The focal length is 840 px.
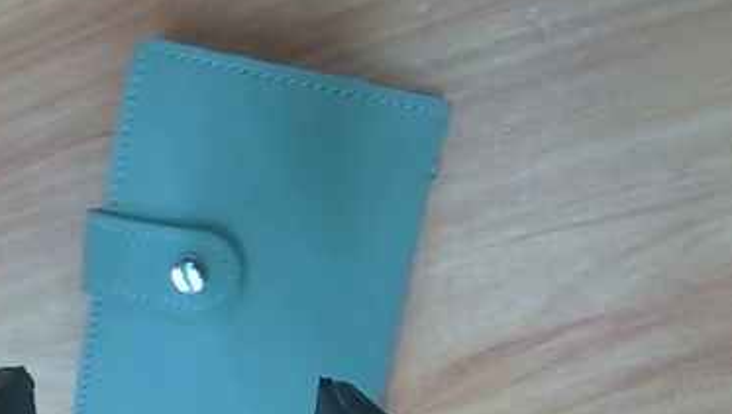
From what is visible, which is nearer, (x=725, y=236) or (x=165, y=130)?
(x=165, y=130)

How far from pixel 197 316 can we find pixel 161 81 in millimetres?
58

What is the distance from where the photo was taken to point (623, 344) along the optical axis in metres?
0.23

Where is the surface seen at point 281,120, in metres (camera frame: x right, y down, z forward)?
(-0.020, -0.020, 0.198)

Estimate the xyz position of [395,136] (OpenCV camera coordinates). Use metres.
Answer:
(0.006, -0.016, 0.202)

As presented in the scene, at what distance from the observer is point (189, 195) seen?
20.1 centimetres

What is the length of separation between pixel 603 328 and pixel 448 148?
61 mm

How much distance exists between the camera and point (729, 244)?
0.22 meters

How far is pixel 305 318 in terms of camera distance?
8.15 inches

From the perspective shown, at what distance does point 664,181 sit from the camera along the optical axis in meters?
0.22

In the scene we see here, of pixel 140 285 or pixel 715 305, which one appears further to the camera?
pixel 715 305

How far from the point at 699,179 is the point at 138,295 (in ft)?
0.45

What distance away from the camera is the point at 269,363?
20.8 centimetres

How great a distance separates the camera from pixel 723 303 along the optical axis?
226 mm

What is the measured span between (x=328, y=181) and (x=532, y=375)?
77 millimetres

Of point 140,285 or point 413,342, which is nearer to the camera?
point 140,285

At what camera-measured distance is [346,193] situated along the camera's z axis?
0.20m

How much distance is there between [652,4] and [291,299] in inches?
4.20

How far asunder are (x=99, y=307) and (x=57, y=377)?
0.04m

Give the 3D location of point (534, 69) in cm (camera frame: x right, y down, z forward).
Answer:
(3.8, -3.2, 21.5)

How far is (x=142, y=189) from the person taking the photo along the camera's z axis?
7.93 inches
